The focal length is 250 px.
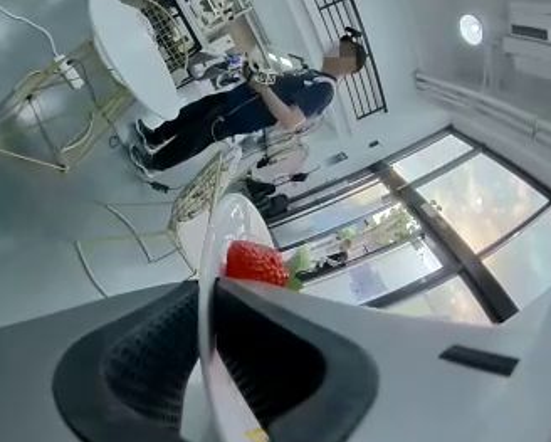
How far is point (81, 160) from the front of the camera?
102.1 cm

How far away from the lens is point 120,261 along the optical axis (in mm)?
1155

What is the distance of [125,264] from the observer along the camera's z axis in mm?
1186

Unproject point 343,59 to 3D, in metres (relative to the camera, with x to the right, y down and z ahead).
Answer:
(0.451, -0.919, 1.335)

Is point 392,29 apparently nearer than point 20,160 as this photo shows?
No

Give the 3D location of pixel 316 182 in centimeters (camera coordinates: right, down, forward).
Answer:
(81.5, -73.4, 504.8)

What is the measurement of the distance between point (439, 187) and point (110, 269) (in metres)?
4.773

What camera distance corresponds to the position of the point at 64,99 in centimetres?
94.3

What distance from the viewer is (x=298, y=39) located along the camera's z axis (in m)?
4.371

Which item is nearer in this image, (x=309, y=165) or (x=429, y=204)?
(x=429, y=204)

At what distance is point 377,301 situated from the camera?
3.349 meters

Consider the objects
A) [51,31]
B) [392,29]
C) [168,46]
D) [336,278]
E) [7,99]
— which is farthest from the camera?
[392,29]

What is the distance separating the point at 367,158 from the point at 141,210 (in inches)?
184.98

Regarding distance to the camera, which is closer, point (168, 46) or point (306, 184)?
point (168, 46)

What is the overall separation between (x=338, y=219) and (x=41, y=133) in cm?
416.9

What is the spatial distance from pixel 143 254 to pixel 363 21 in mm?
5728

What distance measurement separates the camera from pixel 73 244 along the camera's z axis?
2.885 feet

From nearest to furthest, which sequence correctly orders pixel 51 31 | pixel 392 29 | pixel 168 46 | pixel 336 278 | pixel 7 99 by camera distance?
pixel 7 99 → pixel 51 31 → pixel 168 46 → pixel 336 278 → pixel 392 29

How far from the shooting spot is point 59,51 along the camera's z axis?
3.019 ft

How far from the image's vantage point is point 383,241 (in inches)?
156.14

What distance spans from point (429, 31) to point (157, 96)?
21.625 feet

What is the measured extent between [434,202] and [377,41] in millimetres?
3447

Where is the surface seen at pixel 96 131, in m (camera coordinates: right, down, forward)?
(-1.028, -0.487, 1.162)
